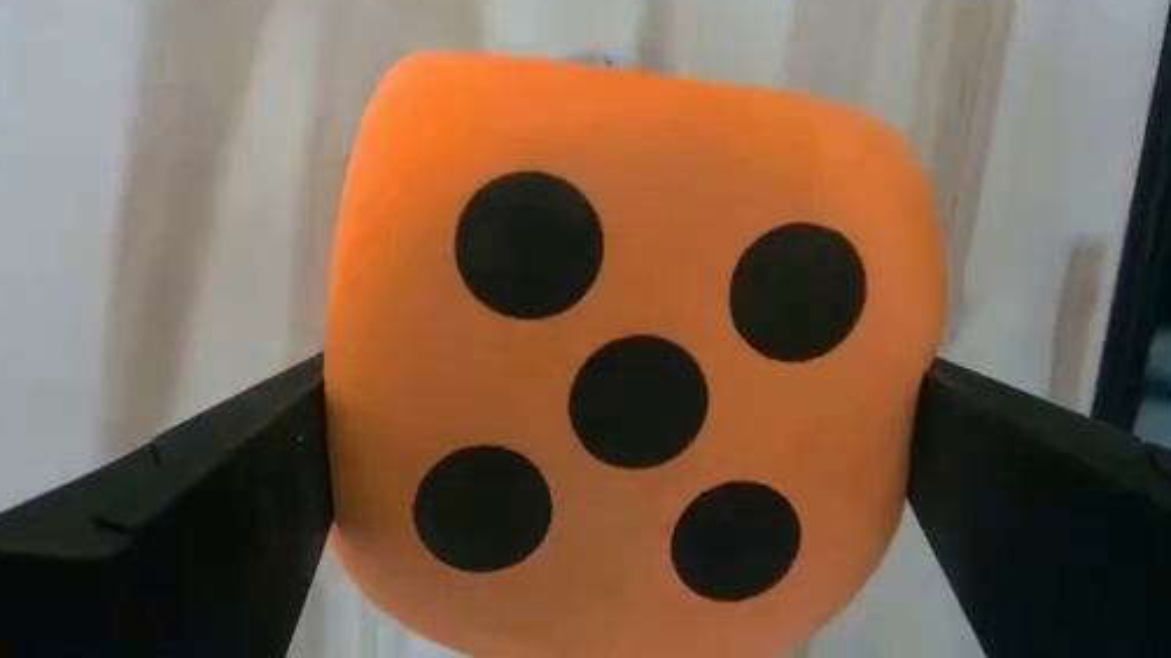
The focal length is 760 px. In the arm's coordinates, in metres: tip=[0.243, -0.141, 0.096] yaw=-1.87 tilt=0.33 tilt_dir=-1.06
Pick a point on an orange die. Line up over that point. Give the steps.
Orange die: pixel (637, 299)
Going straight down, the gripper lands at: (624, 376)
Error right in the image ≈ -0.004 m
Error up in the image ≈ 0.014 m
Image right, in the arm's axes = (cos(yaw), sin(yaw)) = (cos(-1.87), sin(-1.87)) = (-0.295, -0.956)
Image up, in the arm's axes = (-sin(yaw), cos(yaw)) = (0.956, -0.295)
Move = error right × image right + error up × image up = -0.004 × (-0.295, -0.956) + 0.014 × (0.956, -0.295) = (0.015, 0.000) m
New position = tip + move = (0.243, -0.141) + (0.015, 0.000) = (0.258, -0.141) m
Length of the move = √(0.015² + 0.000²) = 0.015 m
Lined up before the move (within 0.02 m)? 0.015 < 0.02, so yes
